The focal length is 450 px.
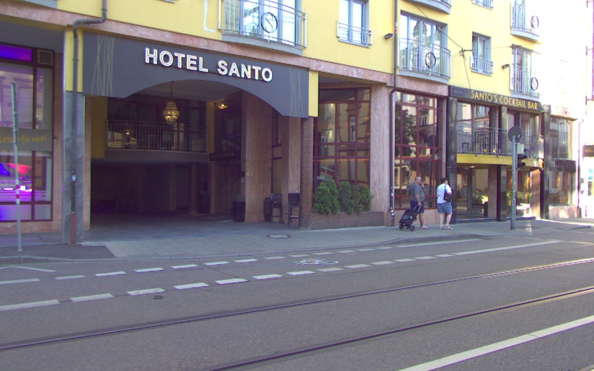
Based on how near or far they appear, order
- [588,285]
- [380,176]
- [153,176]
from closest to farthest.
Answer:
[588,285], [380,176], [153,176]

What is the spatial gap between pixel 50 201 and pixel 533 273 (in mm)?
12150

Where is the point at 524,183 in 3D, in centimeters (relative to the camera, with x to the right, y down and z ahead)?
(1298, -13, 2647)

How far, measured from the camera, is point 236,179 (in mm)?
20574

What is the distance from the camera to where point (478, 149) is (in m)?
18.9

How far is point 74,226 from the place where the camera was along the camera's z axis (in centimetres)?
1027

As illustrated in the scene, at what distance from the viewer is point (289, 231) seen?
1430 cm

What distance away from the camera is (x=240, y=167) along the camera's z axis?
17338 millimetres

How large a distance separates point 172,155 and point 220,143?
8.19 feet

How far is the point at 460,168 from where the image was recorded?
2240 centimetres

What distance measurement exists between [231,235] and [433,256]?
18.6 ft

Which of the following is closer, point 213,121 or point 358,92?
point 358,92

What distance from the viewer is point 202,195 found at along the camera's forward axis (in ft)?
64.5

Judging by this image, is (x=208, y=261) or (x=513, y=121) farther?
(x=513, y=121)

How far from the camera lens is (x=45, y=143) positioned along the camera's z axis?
1236cm

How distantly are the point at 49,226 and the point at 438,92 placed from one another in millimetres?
14505

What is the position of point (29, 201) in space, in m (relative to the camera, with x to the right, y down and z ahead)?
(-7.57, 0.42, 12.12)

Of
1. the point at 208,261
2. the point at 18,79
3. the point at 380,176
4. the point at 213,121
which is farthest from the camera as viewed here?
the point at 213,121

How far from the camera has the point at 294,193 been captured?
15942 mm

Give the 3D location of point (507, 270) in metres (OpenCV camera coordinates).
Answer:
(3.96, 1.55, 8.71)

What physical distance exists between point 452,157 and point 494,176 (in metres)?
3.33

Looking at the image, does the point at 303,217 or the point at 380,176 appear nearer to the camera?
the point at 303,217

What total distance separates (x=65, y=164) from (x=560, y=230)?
1694 centimetres
